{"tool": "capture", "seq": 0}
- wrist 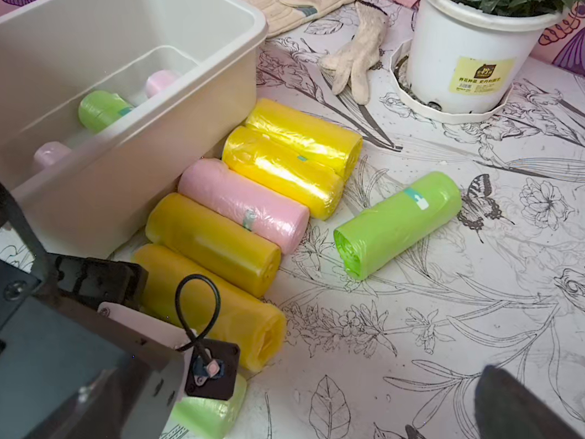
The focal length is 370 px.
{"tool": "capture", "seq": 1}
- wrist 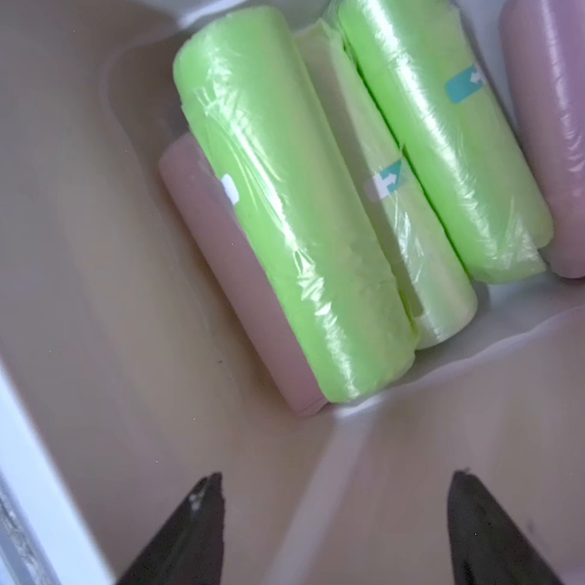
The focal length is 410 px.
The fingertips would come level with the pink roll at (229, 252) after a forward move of 4 inches.
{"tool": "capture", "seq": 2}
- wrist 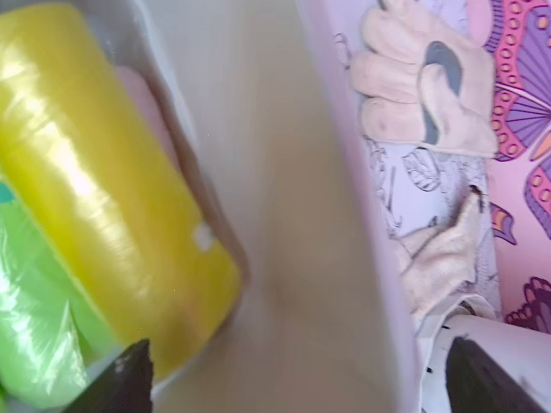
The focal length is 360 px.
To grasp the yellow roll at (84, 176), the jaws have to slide left.
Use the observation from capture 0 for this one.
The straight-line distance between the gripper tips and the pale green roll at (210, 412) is 9 inches.
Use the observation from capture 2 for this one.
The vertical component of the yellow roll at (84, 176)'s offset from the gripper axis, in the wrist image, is 1 inch up.
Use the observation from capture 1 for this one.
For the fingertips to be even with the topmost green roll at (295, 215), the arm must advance 3 inches.
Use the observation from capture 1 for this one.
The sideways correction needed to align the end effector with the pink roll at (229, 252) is 2 inches left.
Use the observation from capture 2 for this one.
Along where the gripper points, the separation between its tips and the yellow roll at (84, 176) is 2 inches.
